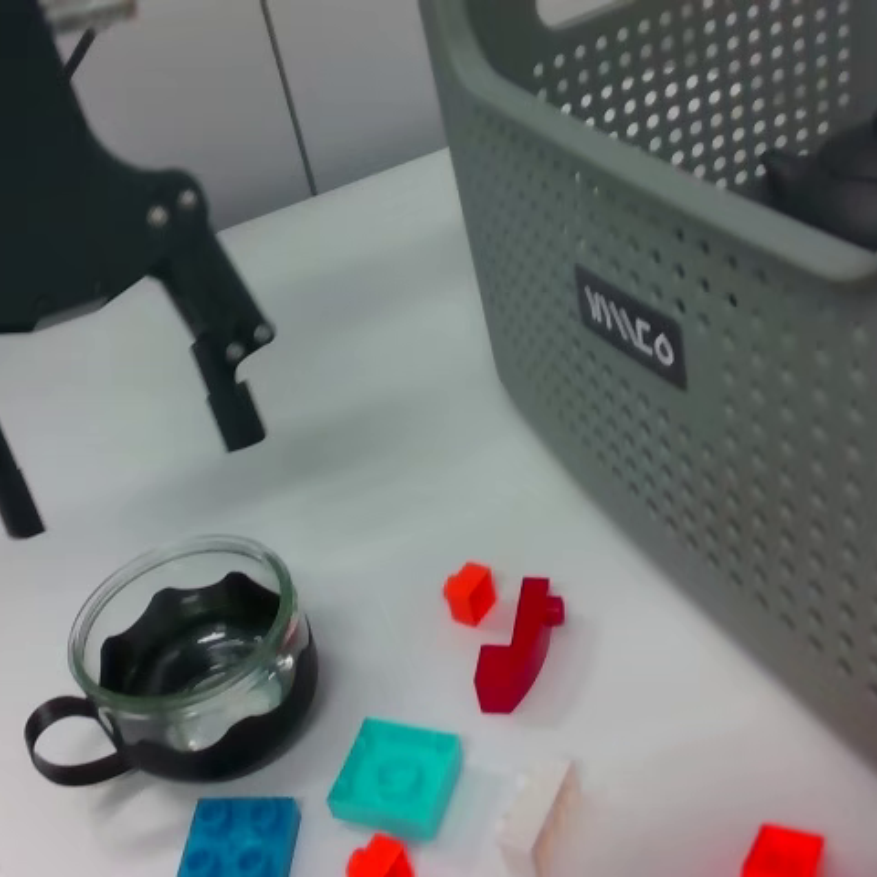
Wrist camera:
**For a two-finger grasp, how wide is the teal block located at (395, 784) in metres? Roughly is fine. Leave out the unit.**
0.03

